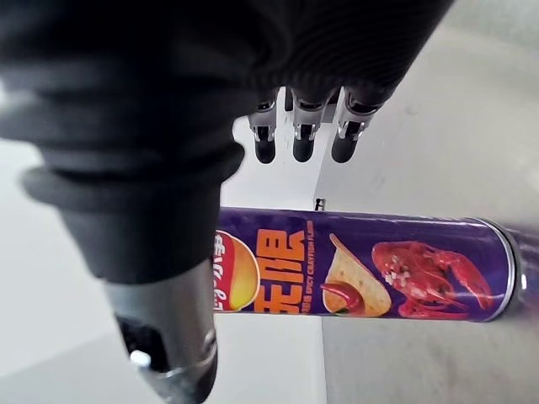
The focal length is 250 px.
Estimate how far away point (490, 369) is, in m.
0.167
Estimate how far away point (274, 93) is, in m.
0.110
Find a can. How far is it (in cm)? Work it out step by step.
Pixel: (283, 261)
Endpoints: (362, 317), (366, 214)
Apparent span = √((366 - 362)² + (317 - 214)²) = 103 px
Physical span ≈ 5.5 cm
Depth = focal length × physical span / apparent span = 250 × 5.5 / 103 = 13.3 cm
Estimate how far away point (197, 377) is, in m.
0.079
